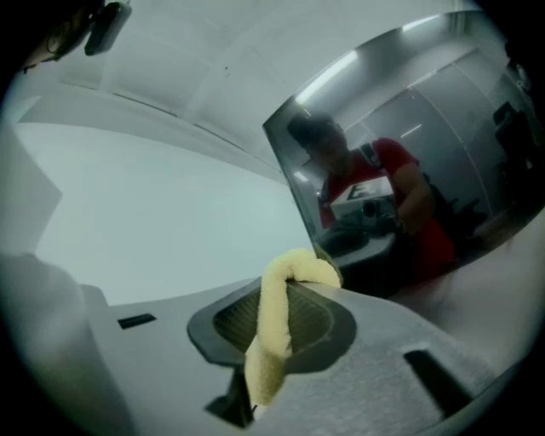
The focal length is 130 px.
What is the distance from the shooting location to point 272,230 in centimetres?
196.9

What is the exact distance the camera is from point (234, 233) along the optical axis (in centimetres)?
140.9

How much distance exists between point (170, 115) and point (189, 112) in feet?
1.064

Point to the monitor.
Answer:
[426,111]

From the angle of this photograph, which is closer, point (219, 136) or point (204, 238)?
point (204, 238)

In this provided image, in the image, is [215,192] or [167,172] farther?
[215,192]

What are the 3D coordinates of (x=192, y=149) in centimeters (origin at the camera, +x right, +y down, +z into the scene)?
(-130.2, -105.3, 173.0)

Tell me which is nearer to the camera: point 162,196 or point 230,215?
point 162,196

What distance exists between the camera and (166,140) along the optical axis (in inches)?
55.77

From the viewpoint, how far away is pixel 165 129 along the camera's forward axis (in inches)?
57.07

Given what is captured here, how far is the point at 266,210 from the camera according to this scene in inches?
82.59

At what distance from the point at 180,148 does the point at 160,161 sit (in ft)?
1.256

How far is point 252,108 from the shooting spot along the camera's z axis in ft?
6.490

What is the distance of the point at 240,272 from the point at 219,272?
9.23 inches

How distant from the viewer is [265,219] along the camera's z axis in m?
1.965

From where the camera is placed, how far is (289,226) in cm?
243.0

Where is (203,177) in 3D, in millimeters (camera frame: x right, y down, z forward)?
(-842, -456, 1422)

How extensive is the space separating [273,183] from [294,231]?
1151mm
